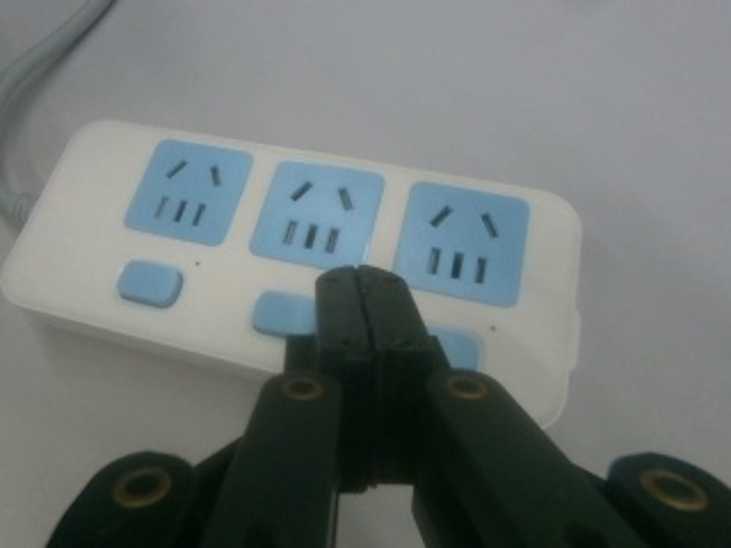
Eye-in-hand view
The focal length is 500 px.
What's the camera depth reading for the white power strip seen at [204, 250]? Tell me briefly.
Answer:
146 millimetres or so.
